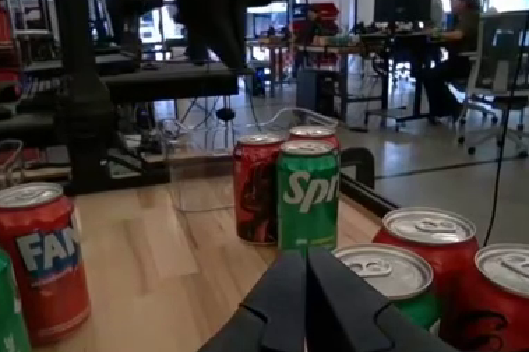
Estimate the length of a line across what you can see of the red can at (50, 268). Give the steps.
Physical size ≈ 12.6 cm
Edges: (19, 187), (73, 329)
Size in the image = √((73 − 19)² + (329 − 187)²) = 152 px
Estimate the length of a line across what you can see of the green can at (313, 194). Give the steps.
Physical size ≈ 6.1 cm
Edges: (278, 194), (338, 194)
Size in the image = 338 − 278 = 60 px
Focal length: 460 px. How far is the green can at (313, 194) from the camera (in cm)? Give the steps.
Depth = focal length × physical size / size in the image = 460 × 6.1 / 60 = 46.8 cm
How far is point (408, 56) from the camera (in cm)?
438.0
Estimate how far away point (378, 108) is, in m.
5.043
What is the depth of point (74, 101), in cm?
66.0
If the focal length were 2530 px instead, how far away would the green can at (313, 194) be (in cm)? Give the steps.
Depth = focal length × physical size / size in the image = 2530 × 6.1 / 60 = 257.2 cm
